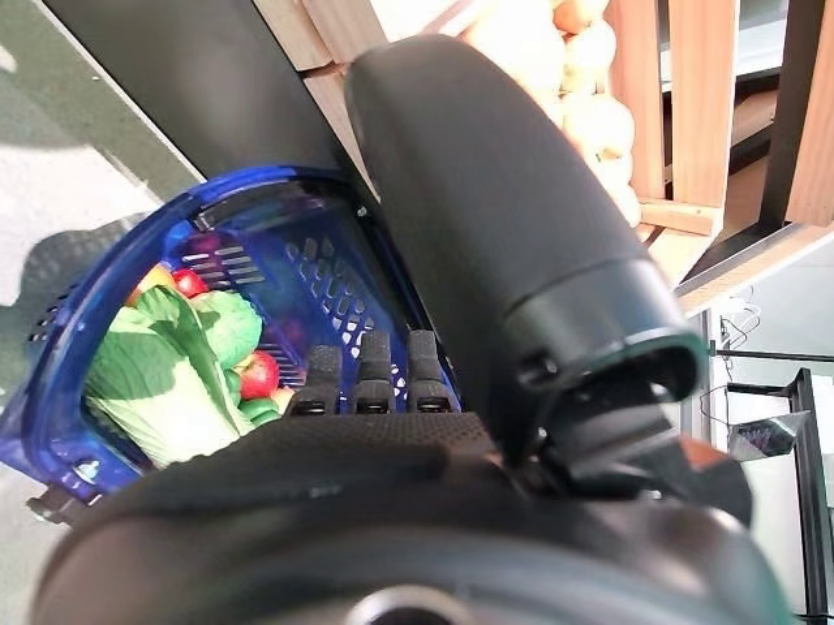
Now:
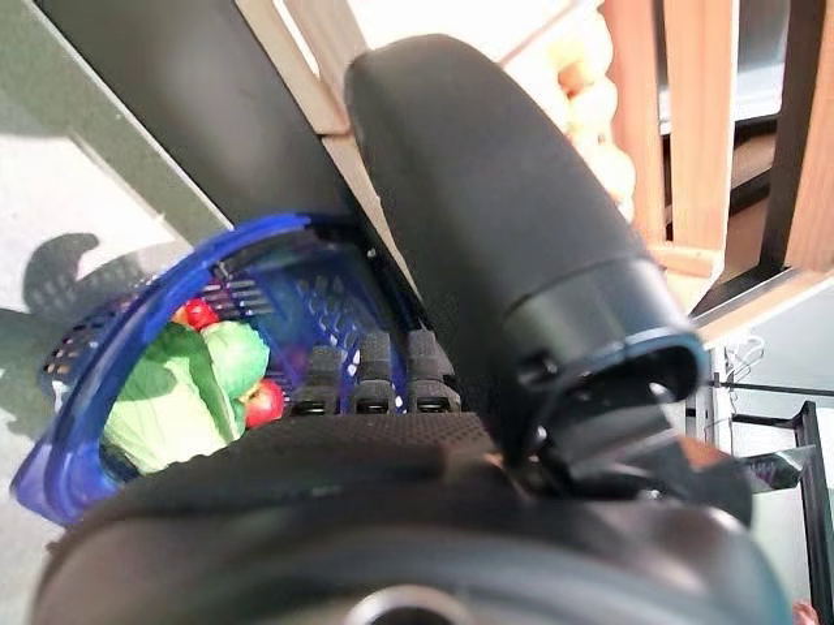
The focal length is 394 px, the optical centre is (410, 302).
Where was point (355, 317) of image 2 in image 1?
[347, 281]
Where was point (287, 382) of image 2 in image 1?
[282, 353]
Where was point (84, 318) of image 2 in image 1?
[68, 287]
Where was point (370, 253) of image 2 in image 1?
[361, 211]
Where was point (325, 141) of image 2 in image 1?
[307, 80]
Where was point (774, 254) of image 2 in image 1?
[775, 210]
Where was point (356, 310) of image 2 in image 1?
[348, 274]
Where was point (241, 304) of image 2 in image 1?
[231, 272]
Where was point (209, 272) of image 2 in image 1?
[188, 225]
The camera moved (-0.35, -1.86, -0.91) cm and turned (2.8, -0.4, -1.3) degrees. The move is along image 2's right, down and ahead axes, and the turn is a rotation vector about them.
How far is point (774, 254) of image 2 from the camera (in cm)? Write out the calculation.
Match in image 1: (775, 210)
Lens distortion: small
With the camera's turn undone = (775, 210) rotated by (-2.8, 0.4, 1.3) degrees = (778, 238)
Shift in y = 238 - 254 = -16 px
Pixels from centre = 238 - 302 = -64 px
Depth = (focal length · move down - pixels from centre · move ahead) / shift = (394 · (-1.86) - (-64) · (-0.91)) / (-16) = (-732.84 - 58.24) / (-16) = -791.08 / (-16) = 49.4 cm
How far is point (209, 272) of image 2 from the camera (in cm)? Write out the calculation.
Match in image 1: (188, 225)
Lens distortion: small
With the camera's turn undone = (188, 225) rotated by (-2.8, 0.4, 1.3) degrees = (195, 240)
Shift in y = 240 - 272 = -32 px
Pixels from centre = 240 - 302 = -62 px
Depth = (focal length · move down - pixels from centre · move ahead) / shift = (394 · (-1.86) - (-62) · (-0.91)) / (-32) = (-732.84 - 56.42) / (-32) = -789.26 / (-32) = 24.7 cm
